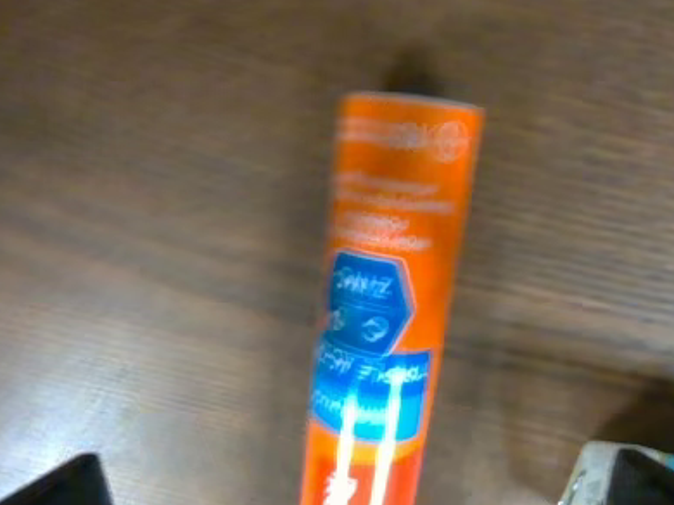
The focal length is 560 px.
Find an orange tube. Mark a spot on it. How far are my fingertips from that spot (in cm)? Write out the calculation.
Where the fingertips would meet: at (358, 482), depth ≈ 9.5 cm
Orange tube: at (408, 135), depth ≈ 9.7 cm
Forward = object depth - fingertip depth = 9.7 - 9.5 = 0.2 cm
Right of the fingertips ≈ 0.9 cm
Down from the fingertips ≈ -5.9 cm
Total distance = √(forward² + right² + down²) = √(0.2² + 0.9² + (-5.9)²) = 6.0 cm
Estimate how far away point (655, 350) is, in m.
0.13
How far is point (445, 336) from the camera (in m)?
0.14
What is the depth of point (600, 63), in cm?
11.8
